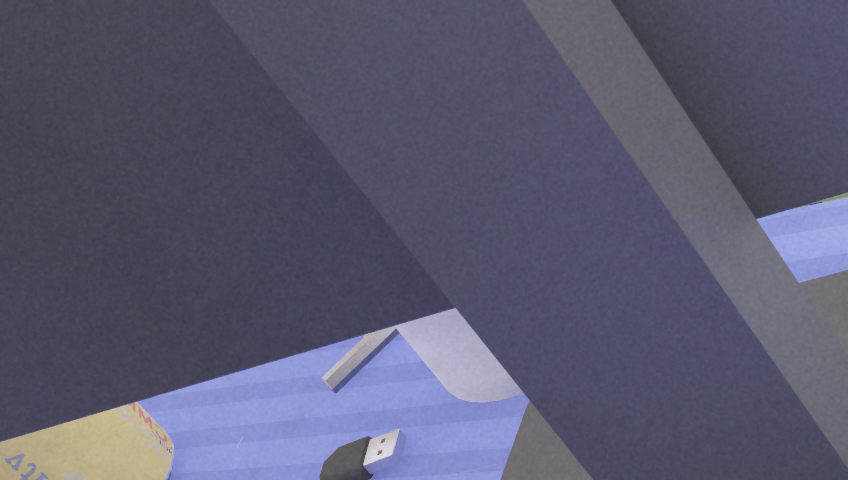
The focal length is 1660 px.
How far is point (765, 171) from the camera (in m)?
0.324
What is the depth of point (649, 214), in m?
0.305
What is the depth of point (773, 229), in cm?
50.3
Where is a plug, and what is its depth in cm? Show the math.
Position in the image: (364, 457)
Opposite edges: (320, 476), (404, 443)
Apparent span = √((404 − 320)² + (476 − 443)²) = 90 px
Real span ≈ 3.0 cm
Depth = focal length × real span ÷ apparent span = 1660 × 3.0 ÷ 90 = 55.3 cm
